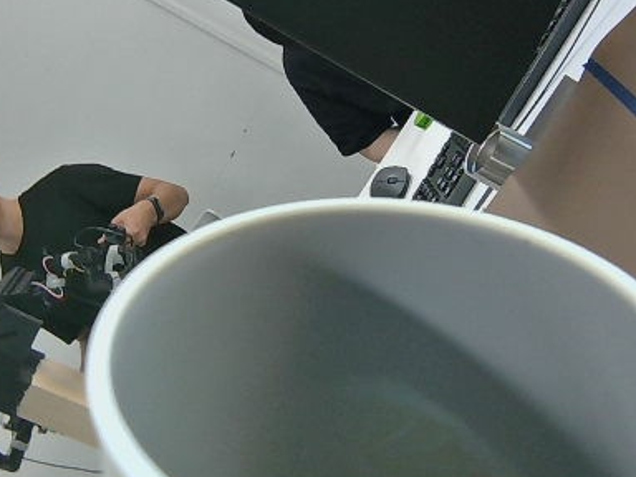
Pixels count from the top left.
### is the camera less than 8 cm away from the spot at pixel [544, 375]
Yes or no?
no

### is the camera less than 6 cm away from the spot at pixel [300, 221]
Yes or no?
no

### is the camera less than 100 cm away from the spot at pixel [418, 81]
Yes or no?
yes

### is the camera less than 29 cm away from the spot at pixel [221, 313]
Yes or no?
yes

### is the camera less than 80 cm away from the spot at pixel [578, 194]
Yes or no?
yes

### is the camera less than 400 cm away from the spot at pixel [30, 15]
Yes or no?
yes

